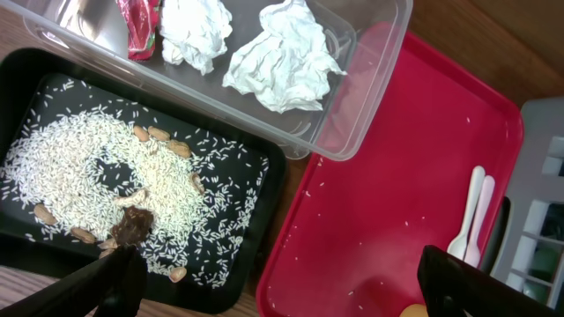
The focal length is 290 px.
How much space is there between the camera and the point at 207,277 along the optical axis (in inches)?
12.71

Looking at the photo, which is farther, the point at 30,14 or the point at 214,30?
the point at 214,30

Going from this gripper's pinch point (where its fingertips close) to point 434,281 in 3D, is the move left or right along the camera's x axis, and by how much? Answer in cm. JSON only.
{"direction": "right", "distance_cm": 4.7}

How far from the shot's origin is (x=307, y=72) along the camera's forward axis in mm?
335

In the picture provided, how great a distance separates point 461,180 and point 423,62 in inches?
7.10

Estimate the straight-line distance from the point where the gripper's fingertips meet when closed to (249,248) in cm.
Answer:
23.9

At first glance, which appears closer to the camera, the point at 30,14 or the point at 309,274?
the point at 30,14

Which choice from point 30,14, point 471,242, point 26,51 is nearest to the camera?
point 30,14

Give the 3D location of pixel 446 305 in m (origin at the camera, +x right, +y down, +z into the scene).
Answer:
(0.047, 0.042, 0.081)

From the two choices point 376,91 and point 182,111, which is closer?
point 376,91

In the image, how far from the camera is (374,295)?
377 millimetres

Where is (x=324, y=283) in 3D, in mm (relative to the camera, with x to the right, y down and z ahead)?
(53, 156, 358)

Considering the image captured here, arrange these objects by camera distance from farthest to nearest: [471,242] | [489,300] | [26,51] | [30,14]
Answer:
[471,242] → [26,51] → [30,14] → [489,300]

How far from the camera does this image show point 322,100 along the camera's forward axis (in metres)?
0.35

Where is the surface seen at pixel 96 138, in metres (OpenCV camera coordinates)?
(-0.192, -0.021, 0.294)

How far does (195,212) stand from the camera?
12.53 inches

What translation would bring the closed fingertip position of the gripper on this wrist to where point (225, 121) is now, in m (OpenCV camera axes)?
(-0.062, -0.075, 0.221)

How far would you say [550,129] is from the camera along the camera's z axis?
404mm

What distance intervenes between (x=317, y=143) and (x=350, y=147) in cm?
9.0

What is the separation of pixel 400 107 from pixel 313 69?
13.9 cm

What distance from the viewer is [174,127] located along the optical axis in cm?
31.4

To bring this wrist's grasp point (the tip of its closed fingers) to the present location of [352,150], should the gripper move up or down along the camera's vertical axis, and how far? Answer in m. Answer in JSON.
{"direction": "up", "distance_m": 0.042}

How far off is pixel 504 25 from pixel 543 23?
0.157 feet

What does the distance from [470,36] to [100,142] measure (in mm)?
518

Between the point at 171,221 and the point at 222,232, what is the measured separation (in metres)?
0.06

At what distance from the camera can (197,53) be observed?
30.0cm

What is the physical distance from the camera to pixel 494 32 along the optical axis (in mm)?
440
